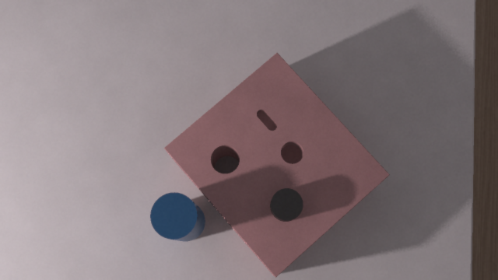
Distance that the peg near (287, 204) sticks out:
1.7 cm
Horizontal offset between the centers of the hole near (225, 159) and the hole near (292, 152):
5.2 cm
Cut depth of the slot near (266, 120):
0.8 cm
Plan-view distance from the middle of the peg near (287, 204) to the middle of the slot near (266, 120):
6.8 cm
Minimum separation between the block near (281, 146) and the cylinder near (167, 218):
0.9 cm
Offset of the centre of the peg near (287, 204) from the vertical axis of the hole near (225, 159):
5.8 cm
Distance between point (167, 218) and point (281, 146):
10.5 cm
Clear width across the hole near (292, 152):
1.8 cm
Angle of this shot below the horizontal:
80 deg
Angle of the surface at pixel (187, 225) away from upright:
90 deg
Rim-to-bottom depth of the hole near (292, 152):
1.6 cm
